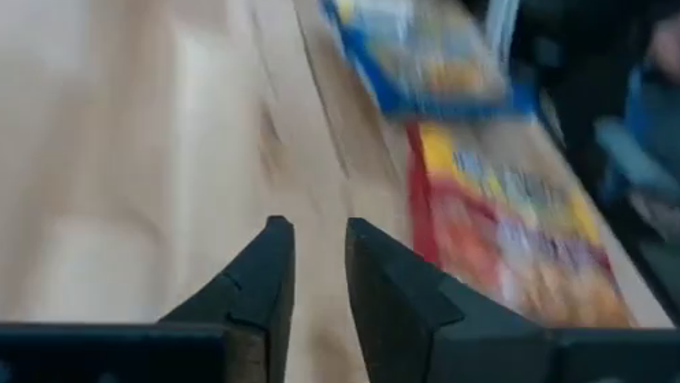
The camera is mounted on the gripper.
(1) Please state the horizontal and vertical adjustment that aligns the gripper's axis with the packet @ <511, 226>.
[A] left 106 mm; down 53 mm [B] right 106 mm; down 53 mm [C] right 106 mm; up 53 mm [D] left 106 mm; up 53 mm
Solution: B
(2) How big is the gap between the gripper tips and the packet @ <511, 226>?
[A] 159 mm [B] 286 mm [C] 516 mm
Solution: A
